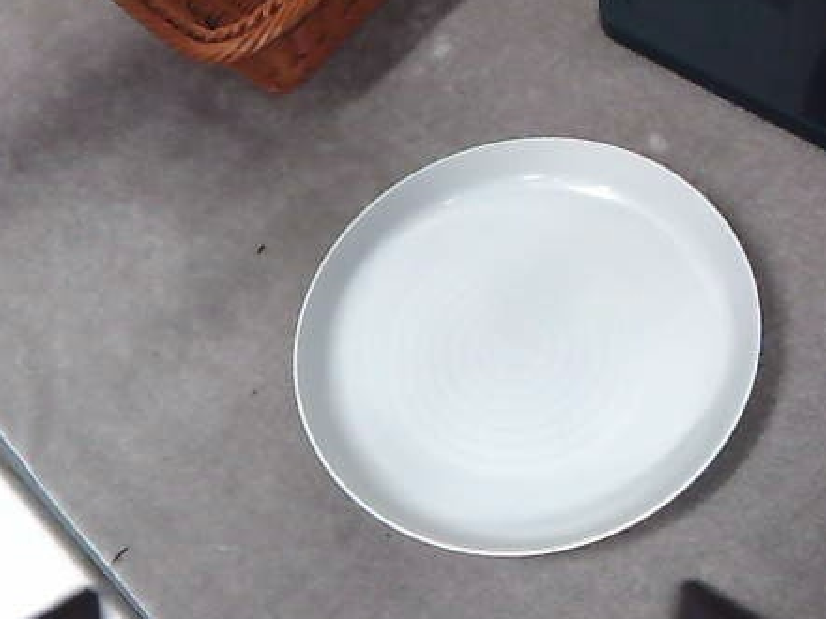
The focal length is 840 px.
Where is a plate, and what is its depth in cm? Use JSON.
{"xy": [528, 344], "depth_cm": 35.1}
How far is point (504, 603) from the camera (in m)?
0.318
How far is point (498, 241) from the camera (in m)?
0.373
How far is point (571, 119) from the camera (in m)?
0.392
